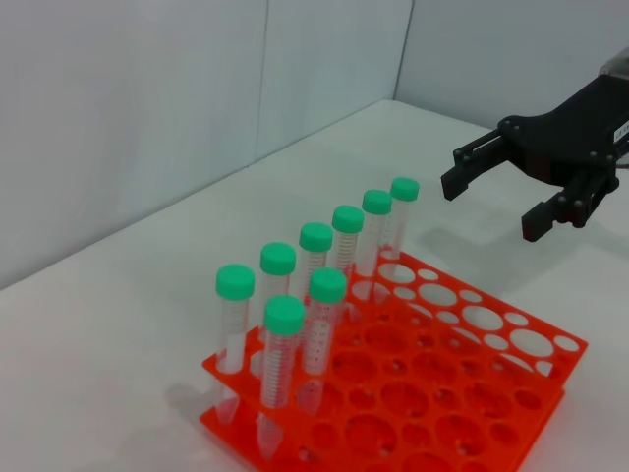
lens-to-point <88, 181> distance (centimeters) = 50.7
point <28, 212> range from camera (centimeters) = 46.8
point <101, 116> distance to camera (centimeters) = 49.1
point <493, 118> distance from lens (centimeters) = 95.3
